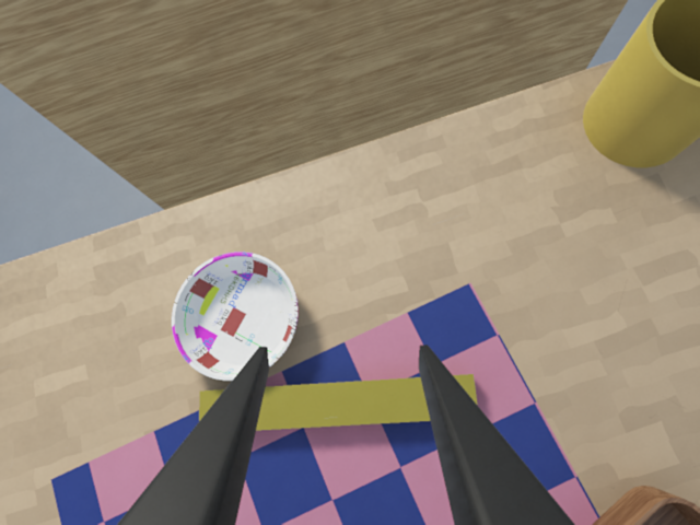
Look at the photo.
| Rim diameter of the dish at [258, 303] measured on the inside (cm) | 8.0 |
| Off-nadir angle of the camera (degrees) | 16 |
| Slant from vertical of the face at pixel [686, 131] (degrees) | 0 |
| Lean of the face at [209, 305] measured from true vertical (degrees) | 90 |
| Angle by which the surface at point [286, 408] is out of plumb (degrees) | 90 |
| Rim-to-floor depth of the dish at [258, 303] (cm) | 1.8 |
